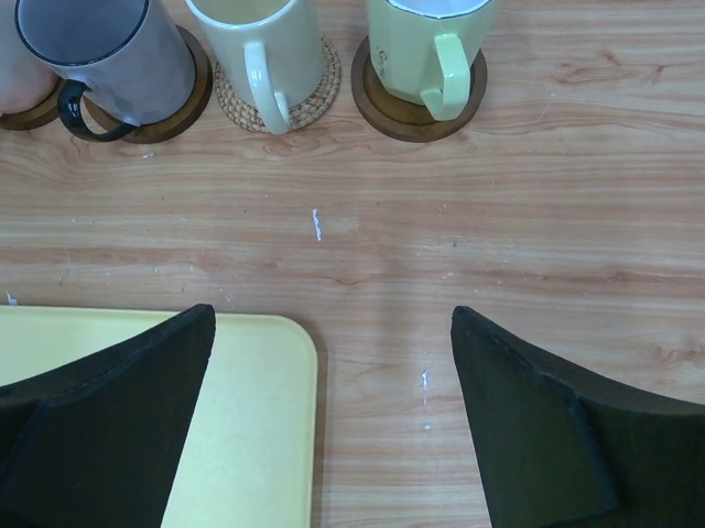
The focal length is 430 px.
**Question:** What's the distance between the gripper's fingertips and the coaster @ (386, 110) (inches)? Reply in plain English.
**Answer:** The separation between the fingertips and the coaster @ (386, 110) measures 9.4 in.

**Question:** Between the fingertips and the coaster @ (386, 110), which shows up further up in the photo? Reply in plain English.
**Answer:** In the photo, the coaster @ (386, 110) appears further up.

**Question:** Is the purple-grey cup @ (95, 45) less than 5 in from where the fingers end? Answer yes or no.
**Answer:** No.

